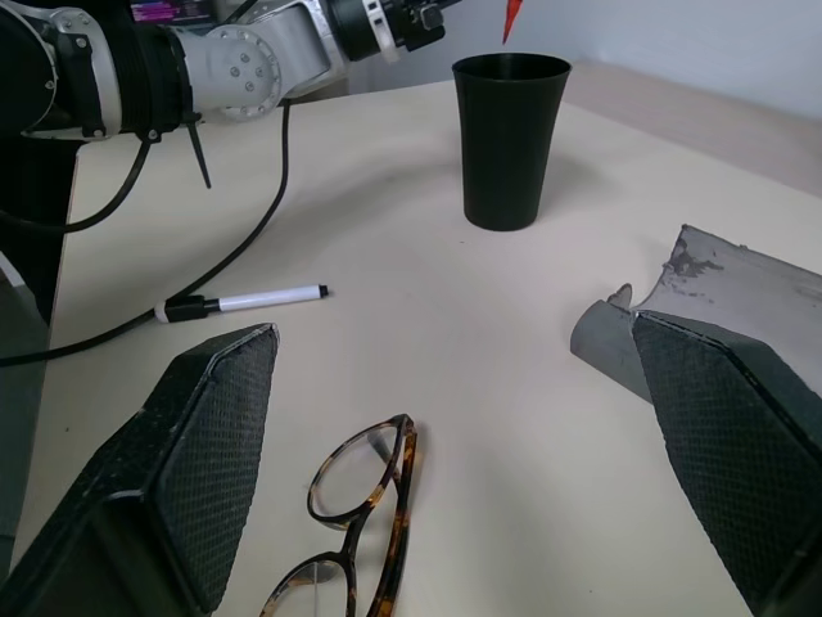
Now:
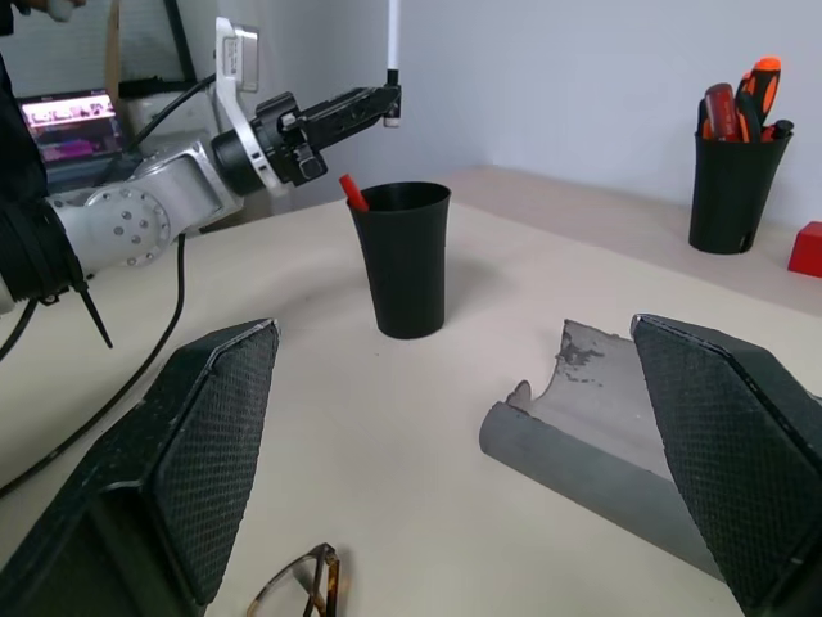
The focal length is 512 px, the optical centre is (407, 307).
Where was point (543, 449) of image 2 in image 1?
hidden
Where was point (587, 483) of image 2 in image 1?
hidden
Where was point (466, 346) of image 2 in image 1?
[560, 244]
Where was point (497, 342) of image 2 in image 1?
[594, 244]
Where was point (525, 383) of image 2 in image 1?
[629, 287]
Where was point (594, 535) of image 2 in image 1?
hidden
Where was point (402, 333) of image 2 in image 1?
[491, 223]
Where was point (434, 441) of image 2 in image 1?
[520, 334]
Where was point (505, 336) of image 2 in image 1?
[603, 239]
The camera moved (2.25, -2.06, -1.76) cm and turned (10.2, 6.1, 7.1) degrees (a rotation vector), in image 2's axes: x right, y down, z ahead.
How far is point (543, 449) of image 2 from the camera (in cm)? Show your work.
Same point in image 1: hidden, so can't triangulate
Depth by eye ≈ 27.4 cm
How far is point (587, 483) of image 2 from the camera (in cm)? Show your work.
Same point in image 1: hidden, so can't triangulate
Depth by eye ≈ 26.1 cm
